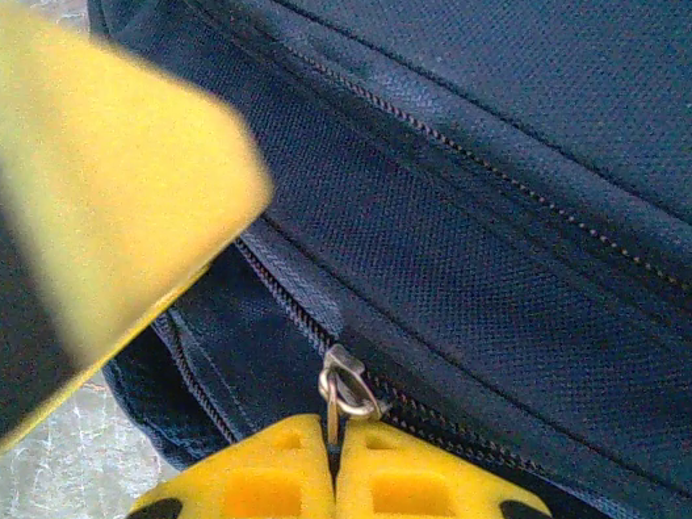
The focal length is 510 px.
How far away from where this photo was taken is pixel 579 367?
92 millimetres

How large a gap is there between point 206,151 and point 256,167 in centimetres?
1.1

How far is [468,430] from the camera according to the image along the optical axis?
94mm

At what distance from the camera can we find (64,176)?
4.8cm

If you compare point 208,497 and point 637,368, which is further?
point 637,368

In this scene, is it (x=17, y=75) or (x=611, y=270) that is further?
(x=611, y=270)

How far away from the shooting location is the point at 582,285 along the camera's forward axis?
9.4cm

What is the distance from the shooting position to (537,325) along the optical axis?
0.095 m

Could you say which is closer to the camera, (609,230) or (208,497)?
(208,497)

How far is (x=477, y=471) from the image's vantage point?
72mm

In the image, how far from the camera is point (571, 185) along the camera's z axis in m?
0.088

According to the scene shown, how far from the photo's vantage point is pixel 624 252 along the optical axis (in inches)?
3.54

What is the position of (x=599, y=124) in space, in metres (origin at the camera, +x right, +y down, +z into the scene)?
(0.043, -0.023, 0.087)

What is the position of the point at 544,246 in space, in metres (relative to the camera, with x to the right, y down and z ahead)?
(0.037, -0.002, 0.095)

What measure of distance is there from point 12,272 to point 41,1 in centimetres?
33.0

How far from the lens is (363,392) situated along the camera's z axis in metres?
0.096

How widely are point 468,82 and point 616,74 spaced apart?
25mm

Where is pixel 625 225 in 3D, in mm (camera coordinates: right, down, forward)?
(47, -6, 87)

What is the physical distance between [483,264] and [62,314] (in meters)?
0.074

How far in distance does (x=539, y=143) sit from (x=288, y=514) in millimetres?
71
